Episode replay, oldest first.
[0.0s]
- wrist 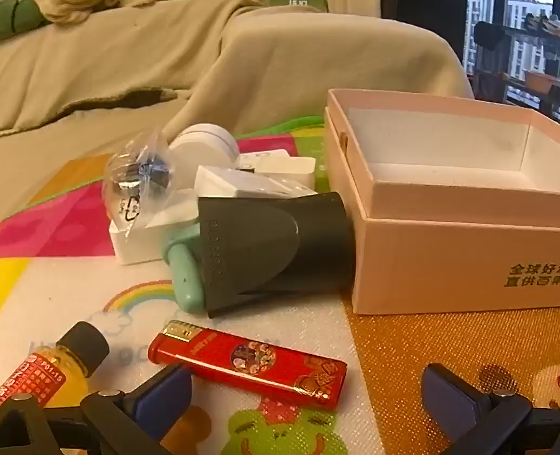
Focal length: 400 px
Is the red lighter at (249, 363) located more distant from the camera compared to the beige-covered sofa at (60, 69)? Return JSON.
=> {"result": false}
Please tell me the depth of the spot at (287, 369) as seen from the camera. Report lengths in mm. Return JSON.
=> {"result_mm": 147}
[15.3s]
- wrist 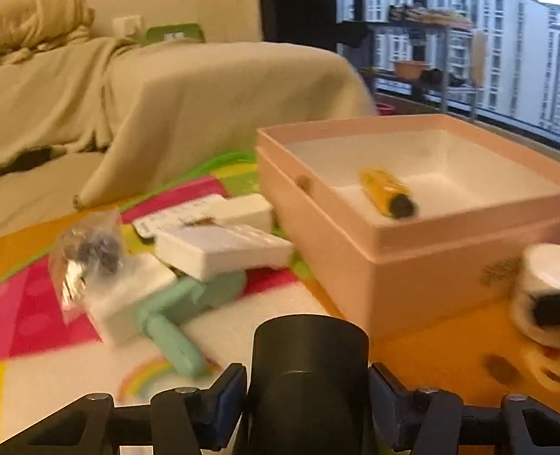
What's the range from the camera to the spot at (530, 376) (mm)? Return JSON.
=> {"result_mm": 170}
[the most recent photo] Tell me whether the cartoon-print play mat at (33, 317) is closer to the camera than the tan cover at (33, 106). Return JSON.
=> {"result": true}
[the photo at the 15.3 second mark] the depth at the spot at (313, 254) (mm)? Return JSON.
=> {"result_mm": 252}
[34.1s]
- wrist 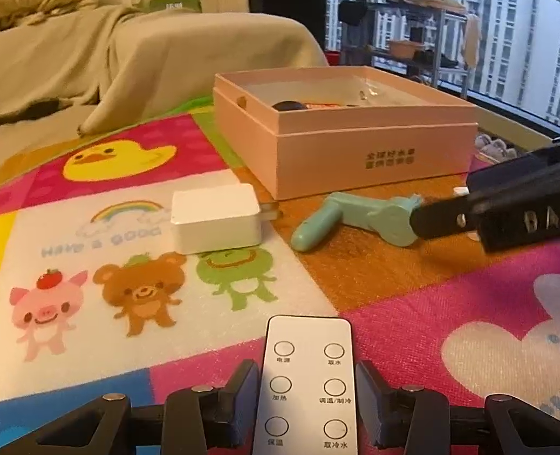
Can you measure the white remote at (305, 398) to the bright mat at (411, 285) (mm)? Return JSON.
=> {"result_mm": 109}
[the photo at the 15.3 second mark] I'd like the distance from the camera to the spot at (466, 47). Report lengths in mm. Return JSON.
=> {"result_mm": 2141}
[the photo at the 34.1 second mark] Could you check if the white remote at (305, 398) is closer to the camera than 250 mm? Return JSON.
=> {"result": true}
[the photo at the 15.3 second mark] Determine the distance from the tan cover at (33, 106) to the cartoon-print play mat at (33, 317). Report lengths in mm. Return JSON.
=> {"result_mm": 823}
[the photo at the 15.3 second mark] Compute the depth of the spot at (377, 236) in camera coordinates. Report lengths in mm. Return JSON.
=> {"result_mm": 174}
